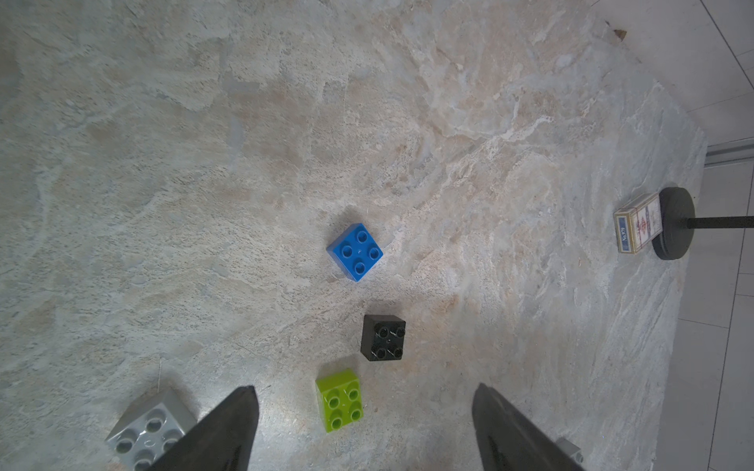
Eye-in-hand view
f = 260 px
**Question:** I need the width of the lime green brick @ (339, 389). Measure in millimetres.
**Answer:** around 32 mm

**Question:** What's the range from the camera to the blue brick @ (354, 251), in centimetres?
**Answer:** around 20.0 cm

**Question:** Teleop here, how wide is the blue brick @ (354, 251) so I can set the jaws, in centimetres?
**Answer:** around 3.3 cm

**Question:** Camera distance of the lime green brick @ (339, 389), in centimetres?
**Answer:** around 20.1 cm

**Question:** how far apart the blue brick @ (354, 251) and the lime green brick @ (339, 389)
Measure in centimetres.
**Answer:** around 9.9 cm

